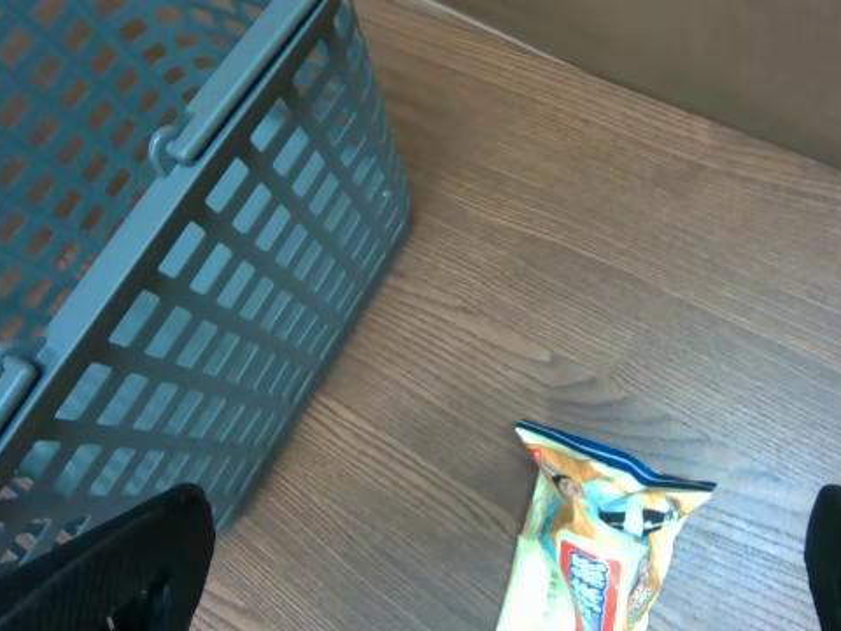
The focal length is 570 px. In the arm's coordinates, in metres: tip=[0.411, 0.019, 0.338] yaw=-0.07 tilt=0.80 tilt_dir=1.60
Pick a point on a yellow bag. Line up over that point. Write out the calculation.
Yellow bag: pixel (608, 509)
Where the gripper would land: (545, 518)
Error right in the image ≈ 0.042 m
Error up in the image ≈ 0.005 m
Image right, in the arm's axes = (cos(yaw), sin(yaw)) = (cos(-0.07), sin(-0.07)) = (0.998, -0.070)
Image up, in the arm's axes = (-sin(yaw), cos(yaw)) = (0.070, 0.998)
Move = error right × image right + error up × image up = 0.042 × (0.998, -0.070) + 0.005 × (0.070, 0.998) = (0.042, 0.002) m
Target = tip + move = (0.411, 0.019) + (0.042, 0.002) = (0.453, 0.021) m
Distance to move = √(0.042² + 0.002²) = 0.042 m
Lined up to begin with (within 0.02 m)? 0.042 ≥ 0.02, so no
